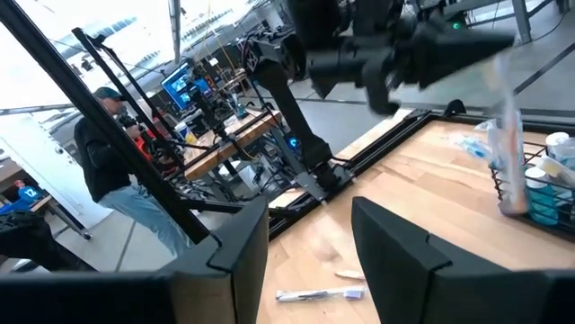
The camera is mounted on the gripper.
the white lid located at <555, 138> horizontal side vs hand = right
forward gap from the fingertips along the approach axis to the white lid located at <555, 138> (cm) = 26.4
